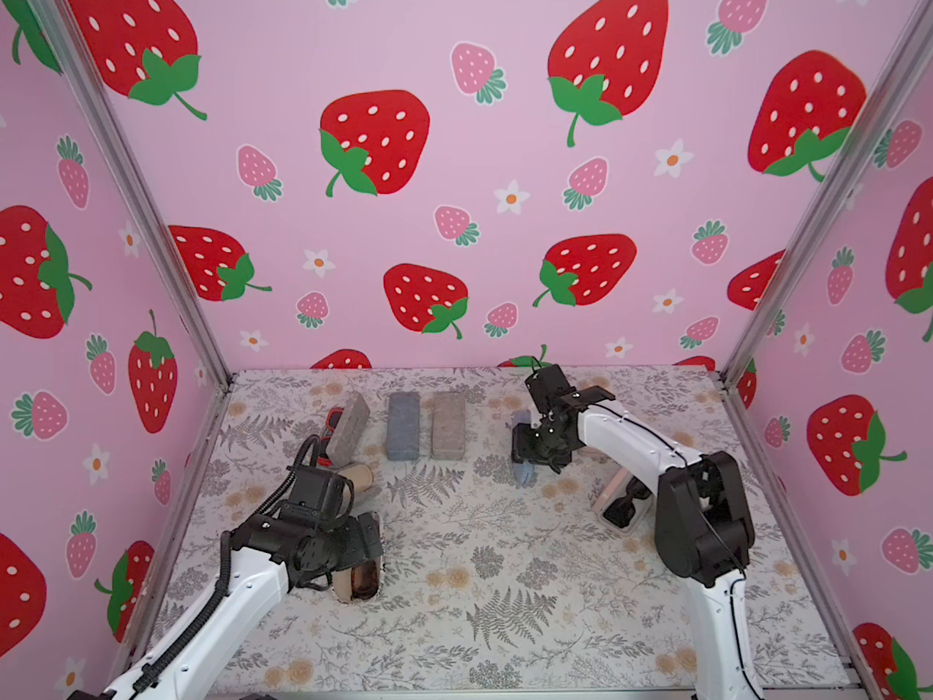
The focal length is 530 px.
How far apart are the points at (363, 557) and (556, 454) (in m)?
0.366
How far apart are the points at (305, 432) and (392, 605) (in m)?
0.426
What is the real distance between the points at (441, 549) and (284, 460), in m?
0.379
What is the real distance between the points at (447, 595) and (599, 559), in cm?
27.8
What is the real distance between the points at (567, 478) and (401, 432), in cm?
35.0
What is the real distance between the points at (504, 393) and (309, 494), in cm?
65.2
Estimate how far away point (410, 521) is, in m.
1.000
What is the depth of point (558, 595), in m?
0.909
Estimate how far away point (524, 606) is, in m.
0.896
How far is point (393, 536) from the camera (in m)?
0.978
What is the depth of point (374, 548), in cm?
76.3
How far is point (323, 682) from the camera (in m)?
0.820
